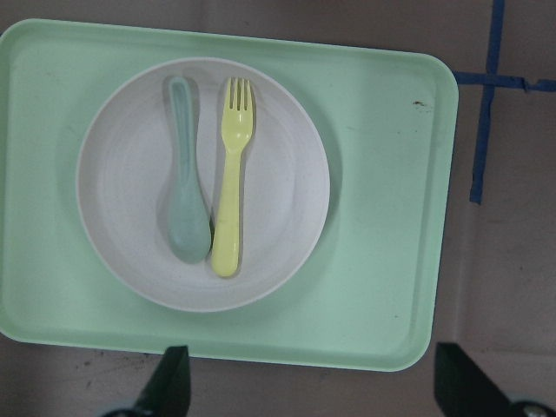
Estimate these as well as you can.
Would turning the camera to the left make the plate at pixel (124, 167) drift toward the edge of the frame?
[a] no
[b] yes
-> a
From the camera's view, if a tape measure were pulled out from the gripper to reach the fork at pixel (238, 112), which way would it extend, left or right?
[a] left
[b] right
-> a
